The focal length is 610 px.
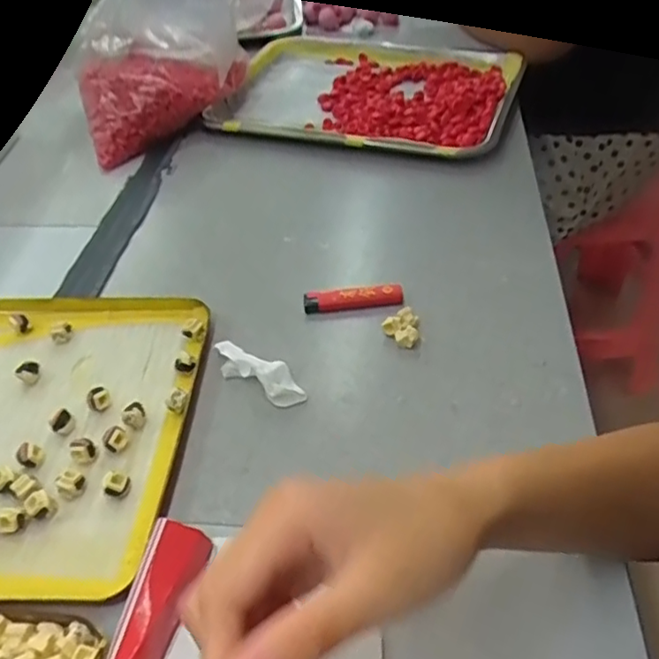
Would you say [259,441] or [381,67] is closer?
[259,441]

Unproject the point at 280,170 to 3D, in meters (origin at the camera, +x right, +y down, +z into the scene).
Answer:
(-0.049, -0.160, 0.612)

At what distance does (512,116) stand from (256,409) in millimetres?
416

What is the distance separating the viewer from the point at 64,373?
1.500ft

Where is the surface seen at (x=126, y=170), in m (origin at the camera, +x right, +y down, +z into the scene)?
(-0.218, -0.170, 0.654)

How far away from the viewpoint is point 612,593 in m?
0.309

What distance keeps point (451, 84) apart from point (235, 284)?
38.0 cm

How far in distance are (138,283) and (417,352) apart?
0.807 feet

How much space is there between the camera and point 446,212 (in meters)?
0.563

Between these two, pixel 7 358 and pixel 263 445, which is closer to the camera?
pixel 263 445

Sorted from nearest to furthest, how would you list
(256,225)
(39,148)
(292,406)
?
(292,406)
(256,225)
(39,148)

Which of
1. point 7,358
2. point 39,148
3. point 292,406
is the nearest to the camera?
point 292,406

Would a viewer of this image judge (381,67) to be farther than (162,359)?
Yes

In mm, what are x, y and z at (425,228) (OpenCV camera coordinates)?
(89, -94, 563)

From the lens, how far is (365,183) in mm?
588

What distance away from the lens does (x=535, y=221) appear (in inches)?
19.81

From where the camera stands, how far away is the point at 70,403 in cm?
43.9

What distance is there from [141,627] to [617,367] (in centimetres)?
119.5

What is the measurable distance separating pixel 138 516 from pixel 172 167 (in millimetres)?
402

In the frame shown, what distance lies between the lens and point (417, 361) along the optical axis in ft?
1.467

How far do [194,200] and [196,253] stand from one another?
8.3 centimetres

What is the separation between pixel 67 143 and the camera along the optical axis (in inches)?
27.78

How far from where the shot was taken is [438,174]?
0.598 metres
